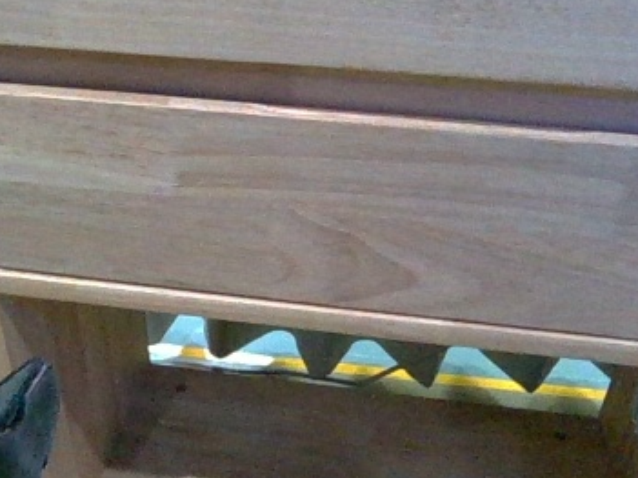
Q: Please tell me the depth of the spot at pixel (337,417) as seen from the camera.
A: Roughly 82.6 cm from the viewpoint.
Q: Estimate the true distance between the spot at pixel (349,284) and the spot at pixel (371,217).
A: Looks like 5.0 cm.
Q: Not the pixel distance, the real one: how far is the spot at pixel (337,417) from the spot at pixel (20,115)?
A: That's roughly 53.4 cm.
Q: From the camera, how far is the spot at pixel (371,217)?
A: Its depth is about 42.3 cm.
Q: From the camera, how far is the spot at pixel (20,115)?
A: The depth is 41.1 cm.
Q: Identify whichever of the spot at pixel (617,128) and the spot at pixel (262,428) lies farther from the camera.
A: The spot at pixel (262,428) is the farther one.
